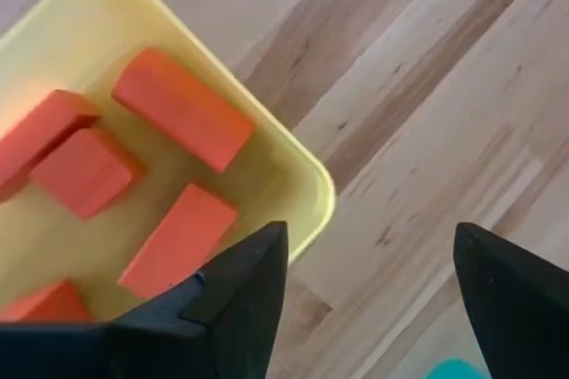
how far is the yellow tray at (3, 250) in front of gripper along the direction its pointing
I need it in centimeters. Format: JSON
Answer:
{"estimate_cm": 8.1}
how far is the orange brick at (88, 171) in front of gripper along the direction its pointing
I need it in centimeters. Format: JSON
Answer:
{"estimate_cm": 6.8}
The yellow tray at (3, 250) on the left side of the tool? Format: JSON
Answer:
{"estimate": true}
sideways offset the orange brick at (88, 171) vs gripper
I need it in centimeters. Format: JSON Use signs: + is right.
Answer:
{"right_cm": -11.7}
